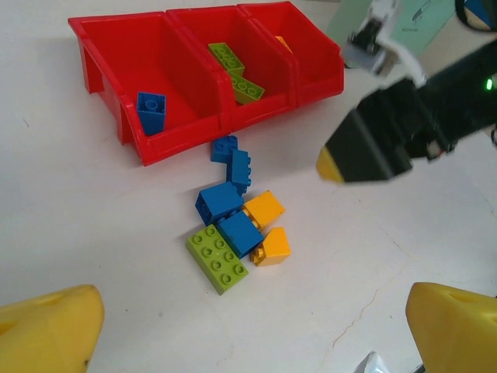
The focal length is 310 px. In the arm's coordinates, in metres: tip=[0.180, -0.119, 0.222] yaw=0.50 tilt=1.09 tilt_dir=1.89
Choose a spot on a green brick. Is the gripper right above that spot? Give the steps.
Green brick: at (214, 256)
Going straight down, the gripper lands at: (176, 363)
Error right in the image ~ 0.023 m
Error up in the image ~ 0.091 m
Image right, in the arm's axes = (cos(yaw), sin(yaw)) = (cos(0.50), sin(0.50)) = (0.878, 0.479)
Image up, in the arm's axes = (-sin(yaw), cos(yaw)) = (-0.479, 0.878)
Move = error right * image right + error up * image up = 0.023 * (0.878, 0.479) + 0.091 * (-0.479, 0.878) = (-0.023, 0.091) m
New position = tip + move = (0.180, -0.119) + (-0.023, 0.091) = (0.157, -0.028) m
Distance to move = sqrt((-0.023)**2 + 0.091**2) = 0.094 m
Lined up (within 0.02 m)? 0.094 >= 0.02, so no
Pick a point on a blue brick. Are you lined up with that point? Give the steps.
Blue brick: at (220, 200)
Going straight down, the gripper lands at: (176, 363)
Error right in the image ~ 0.023 m
Error up in the image ~ 0.149 m
Image right, in the arm's axes = (cos(yaw), sin(yaw)) = (cos(0.50), sin(0.50)) = (0.878, 0.479)
Image up, in the arm's axes = (-sin(yaw), cos(yaw)) = (-0.479, 0.878)
Move = error right * image right + error up * image up = 0.023 * (0.878, 0.479) + 0.149 * (-0.479, 0.878) = (-0.051, 0.142) m
New position = tip + move = (0.180, -0.119) + (-0.051, 0.142) = (0.129, 0.023) m
Distance to move = sqrt((-0.051)**2 + 0.142**2) = 0.151 m
Lined up (within 0.02 m)? 0.151 >= 0.02, so no
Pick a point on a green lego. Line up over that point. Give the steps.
Green lego: at (249, 92)
Going straight down, the gripper lands at: (176, 363)
Error right in the image ~ 0.058 m
Error up in the image ~ 0.338 m
Image right, in the arm's axes = (cos(yaw), sin(yaw)) = (cos(0.50), sin(0.50)) = (0.878, 0.479)
Image up, in the arm's axes = (-sin(yaw), cos(yaw)) = (-0.479, 0.878)
Move = error right * image right + error up * image up = 0.058 * (0.878, 0.479) + 0.338 * (-0.479, 0.878) = (-0.111, 0.325) m
New position = tip + move = (0.180, -0.119) + (-0.111, 0.325) = (0.069, 0.206) m
Distance to move = sqrt((-0.111)**2 + 0.325**2) = 0.343 m
Lined up to begin with (within 0.02 m)? 0.343 >= 0.02, so no
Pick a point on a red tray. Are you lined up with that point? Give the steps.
Red tray: at (154, 52)
Going straight down, the gripper lands at: (176, 363)
Error right in the image ~ -0.083 m
Error up in the image ~ 0.371 m
Image right, in the arm's axes = (cos(yaw), sin(yaw)) = (cos(0.50), sin(0.50)) = (0.878, 0.479)
Image up, in the arm's axes = (-sin(yaw), cos(yaw)) = (-0.479, 0.878)
Move = error right * image right + error up * image up = -0.083 * (0.878, 0.479) + 0.371 * (-0.479, 0.878) = (-0.251, 0.286) m
New position = tip + move = (0.180, -0.119) + (-0.251, 0.286) = (-0.071, 0.167) m
Distance to move = sqrt((-0.251)**2 + 0.286**2) = 0.381 m
Lined up (within 0.02 m)? 0.381 >= 0.02, so no
